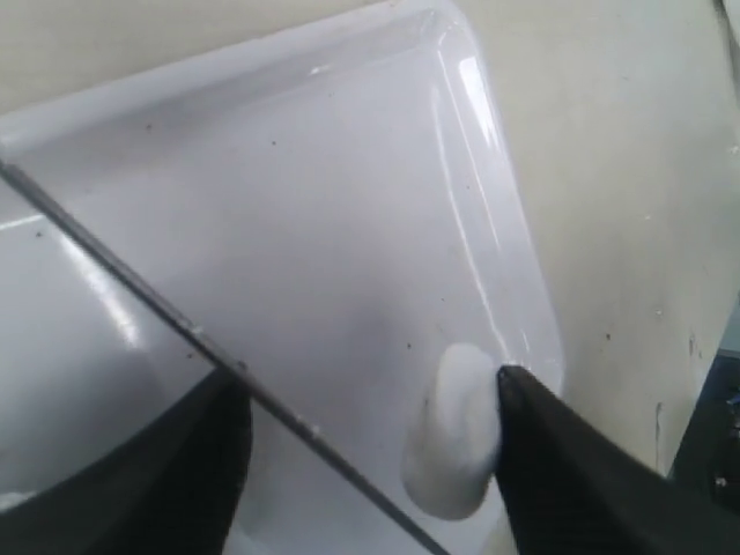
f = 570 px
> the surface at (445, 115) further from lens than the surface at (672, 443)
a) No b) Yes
a
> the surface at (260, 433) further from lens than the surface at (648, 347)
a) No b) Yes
a
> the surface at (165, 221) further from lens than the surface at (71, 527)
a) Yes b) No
a
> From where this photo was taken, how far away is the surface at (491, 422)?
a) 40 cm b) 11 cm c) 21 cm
b
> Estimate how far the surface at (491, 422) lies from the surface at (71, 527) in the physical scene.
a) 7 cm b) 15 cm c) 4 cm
a
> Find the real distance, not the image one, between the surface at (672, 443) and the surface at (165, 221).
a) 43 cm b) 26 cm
a
